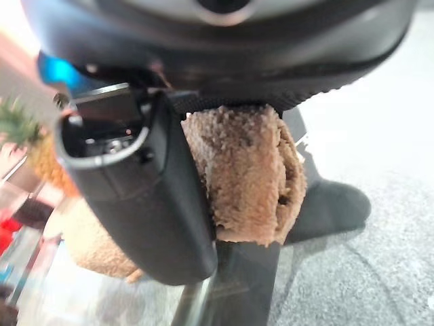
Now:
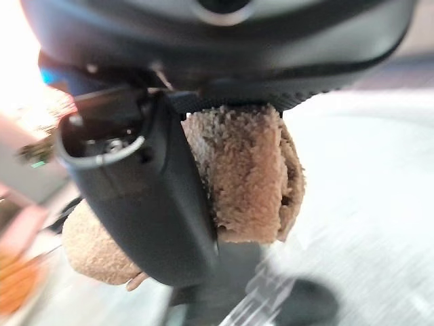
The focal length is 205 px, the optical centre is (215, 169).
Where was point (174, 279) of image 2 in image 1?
on the gripper
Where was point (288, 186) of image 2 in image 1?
on the gripper
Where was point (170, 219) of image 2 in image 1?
on the gripper
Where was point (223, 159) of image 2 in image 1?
moved
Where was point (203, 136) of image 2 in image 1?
moved
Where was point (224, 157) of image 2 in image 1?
moved
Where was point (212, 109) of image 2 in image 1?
moved
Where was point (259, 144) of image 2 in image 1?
moved
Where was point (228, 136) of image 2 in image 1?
moved
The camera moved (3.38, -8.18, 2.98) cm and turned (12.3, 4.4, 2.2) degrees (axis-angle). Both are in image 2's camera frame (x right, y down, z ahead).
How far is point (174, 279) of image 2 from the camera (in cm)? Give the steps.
Match in image 1: it moves with the camera, so can't triangulate
Depth ≈ 9.1 cm
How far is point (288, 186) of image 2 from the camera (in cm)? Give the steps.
Match in image 1: it moves with the camera, so can't triangulate
Depth ≈ 8.7 cm
